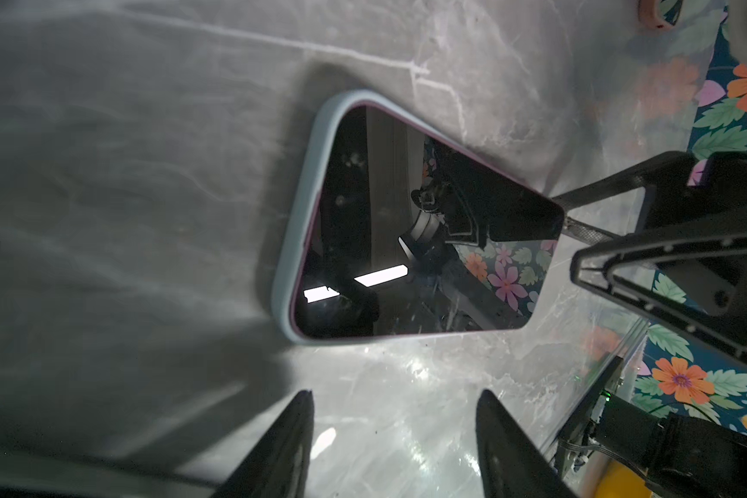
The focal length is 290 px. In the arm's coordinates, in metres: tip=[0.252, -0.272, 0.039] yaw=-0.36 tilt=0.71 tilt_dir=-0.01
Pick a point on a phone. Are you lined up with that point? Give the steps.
Phone: at (420, 240)
Where the gripper would land, going straight down: (351, 364)
Error right in the image ≈ 0.028 m
Error up in the image ≈ 0.046 m
Image right, in the arm's axes = (cos(yaw), sin(yaw)) = (cos(-0.36), sin(-0.36)) = (0.936, -0.352)
Image up, in the arm's axes = (-sin(yaw), cos(yaw)) = (0.352, 0.936)
Move = error right × image right + error up × image up = 0.028 × (0.936, -0.352) + 0.046 × (0.352, 0.936) = (0.042, 0.033) m
Goal = tip + move = (0.252, -0.272) + (0.042, 0.033) = (0.294, -0.239) m
Distance to move = √(0.042² + 0.033²) = 0.053 m
Lined up (within 0.02 m)? 0.053 ≥ 0.02, so no
